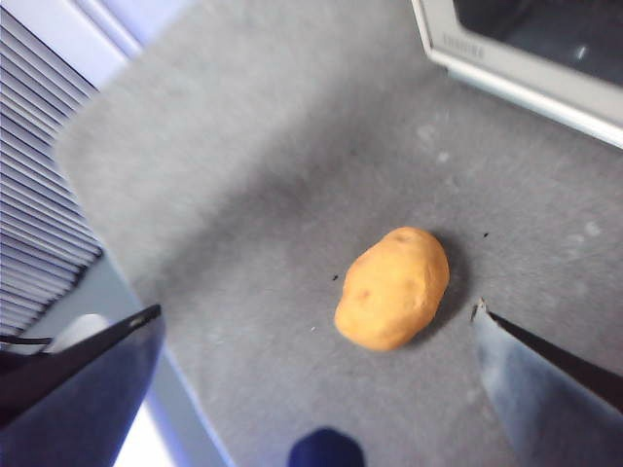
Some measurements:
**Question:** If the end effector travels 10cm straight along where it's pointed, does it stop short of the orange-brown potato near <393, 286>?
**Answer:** Yes

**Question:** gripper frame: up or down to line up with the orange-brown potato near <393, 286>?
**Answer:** down

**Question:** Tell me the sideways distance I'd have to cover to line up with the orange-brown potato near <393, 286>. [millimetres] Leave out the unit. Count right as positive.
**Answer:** 49

